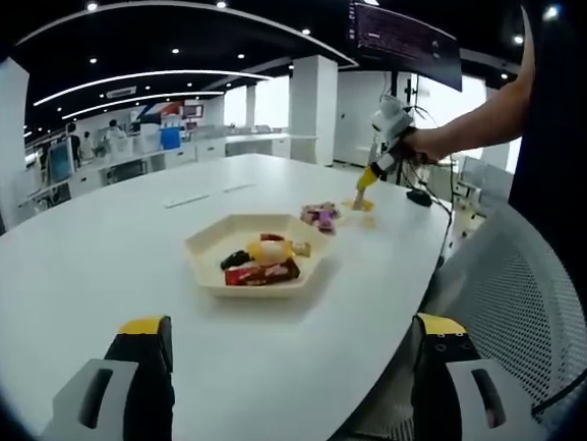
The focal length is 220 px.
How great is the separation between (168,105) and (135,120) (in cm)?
116.6

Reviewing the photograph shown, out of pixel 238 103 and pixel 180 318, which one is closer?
pixel 180 318

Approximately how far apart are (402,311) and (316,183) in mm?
557

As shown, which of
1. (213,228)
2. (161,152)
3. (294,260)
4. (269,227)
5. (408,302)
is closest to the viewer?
(408,302)

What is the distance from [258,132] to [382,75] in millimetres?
3001

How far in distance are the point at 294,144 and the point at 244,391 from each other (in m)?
4.23

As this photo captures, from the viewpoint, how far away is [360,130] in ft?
13.95

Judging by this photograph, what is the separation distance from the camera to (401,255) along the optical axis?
13.63 inches

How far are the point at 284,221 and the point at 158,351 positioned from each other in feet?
1.11

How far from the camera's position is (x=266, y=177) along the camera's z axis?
2.571 ft

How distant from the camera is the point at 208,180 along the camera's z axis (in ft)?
2.43

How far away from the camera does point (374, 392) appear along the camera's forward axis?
13.8 cm

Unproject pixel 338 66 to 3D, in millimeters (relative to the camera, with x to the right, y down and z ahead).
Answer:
(1044, -3547, 3955)

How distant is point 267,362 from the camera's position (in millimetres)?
171

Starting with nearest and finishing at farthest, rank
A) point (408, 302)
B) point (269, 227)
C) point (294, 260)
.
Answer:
point (408, 302) → point (294, 260) → point (269, 227)

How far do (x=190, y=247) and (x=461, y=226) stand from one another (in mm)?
2965

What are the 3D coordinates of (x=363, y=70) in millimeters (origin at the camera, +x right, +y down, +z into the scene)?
(1566, -3325, 3739)

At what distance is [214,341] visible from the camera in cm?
18.6

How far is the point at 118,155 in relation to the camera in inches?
64.78

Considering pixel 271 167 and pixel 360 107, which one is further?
pixel 360 107

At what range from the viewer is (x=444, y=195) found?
6.980 feet

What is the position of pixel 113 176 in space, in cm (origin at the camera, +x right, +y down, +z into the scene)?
(-250.2, -63.6, 216.7)

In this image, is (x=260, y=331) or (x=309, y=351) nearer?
(x=309, y=351)
